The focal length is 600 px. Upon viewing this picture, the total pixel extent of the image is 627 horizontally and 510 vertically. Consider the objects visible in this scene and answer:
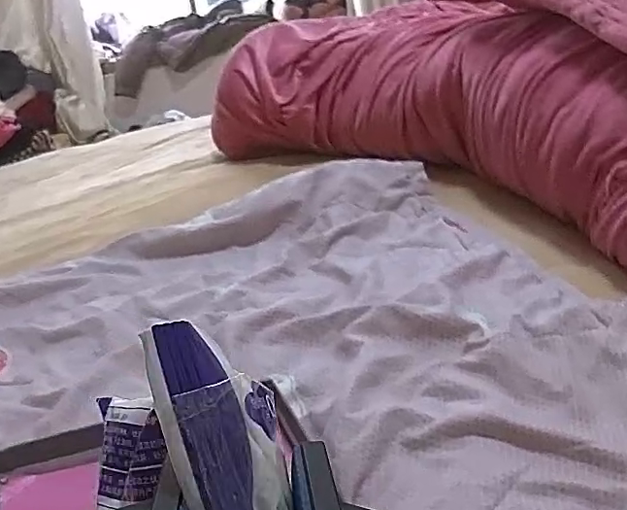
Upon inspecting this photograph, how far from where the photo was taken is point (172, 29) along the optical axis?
9.523ft

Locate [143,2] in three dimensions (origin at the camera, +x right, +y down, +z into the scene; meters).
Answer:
(-1.006, -1.568, 3.346)

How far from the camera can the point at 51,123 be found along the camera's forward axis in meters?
2.316

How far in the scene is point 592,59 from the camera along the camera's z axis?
589 millimetres

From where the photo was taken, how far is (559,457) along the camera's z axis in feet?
1.107

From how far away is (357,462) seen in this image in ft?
1.196

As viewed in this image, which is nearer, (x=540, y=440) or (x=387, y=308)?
(x=540, y=440)

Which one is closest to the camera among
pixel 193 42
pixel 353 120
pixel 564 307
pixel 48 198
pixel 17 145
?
pixel 564 307

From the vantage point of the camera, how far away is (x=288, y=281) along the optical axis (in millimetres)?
641

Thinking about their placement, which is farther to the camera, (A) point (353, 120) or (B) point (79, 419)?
(A) point (353, 120)

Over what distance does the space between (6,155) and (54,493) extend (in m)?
1.813

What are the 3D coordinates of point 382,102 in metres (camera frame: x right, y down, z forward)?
(0.118, -0.253, 0.972)

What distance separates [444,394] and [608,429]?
0.398 ft

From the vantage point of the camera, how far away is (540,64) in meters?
0.652

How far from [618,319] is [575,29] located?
0.394 m

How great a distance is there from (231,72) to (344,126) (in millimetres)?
289

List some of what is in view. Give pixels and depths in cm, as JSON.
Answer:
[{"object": "purple-white packet", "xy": [224, 473], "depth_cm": 9.7}]

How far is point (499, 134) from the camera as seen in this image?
72.0 cm
